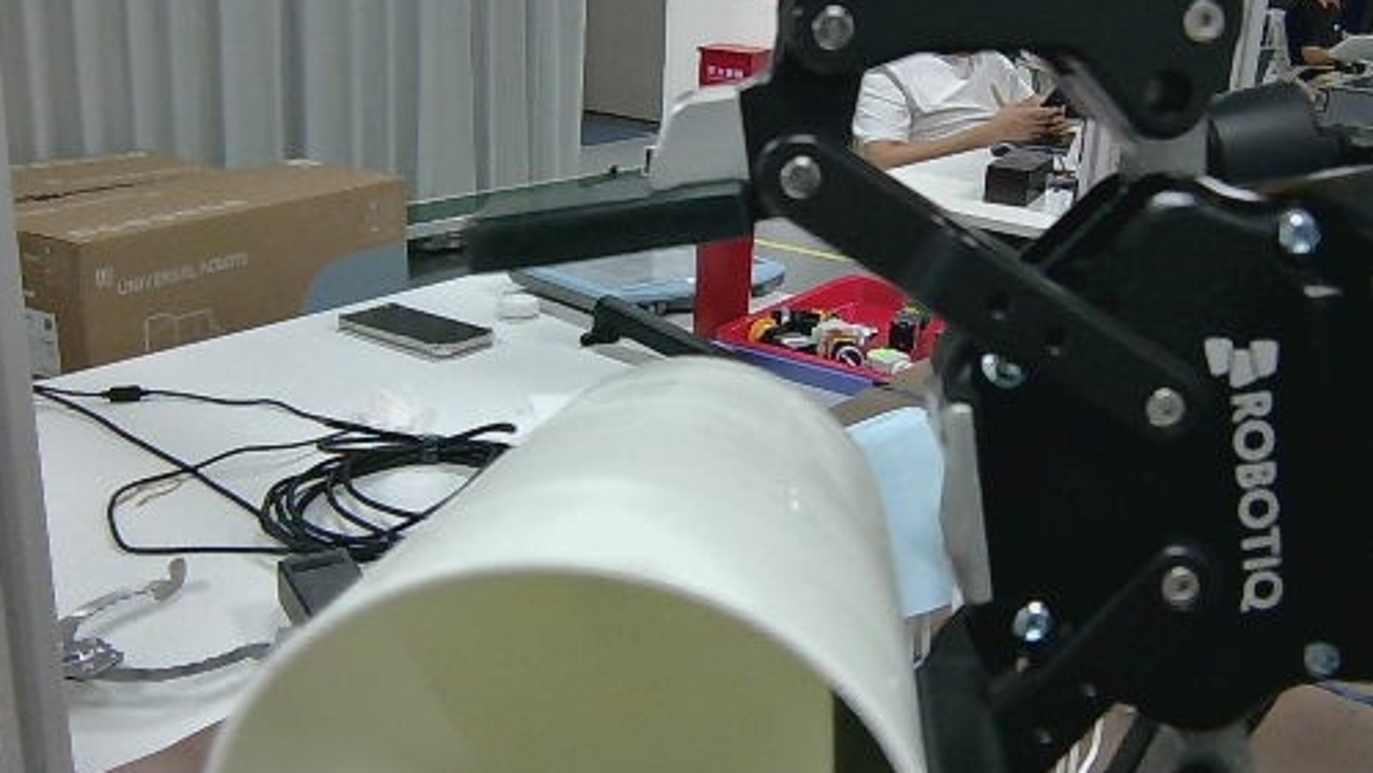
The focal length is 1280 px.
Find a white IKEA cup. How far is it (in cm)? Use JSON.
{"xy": [603, 653], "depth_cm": 18.8}
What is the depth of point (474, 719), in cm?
17.3
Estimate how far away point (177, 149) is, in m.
3.619
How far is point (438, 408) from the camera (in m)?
1.180
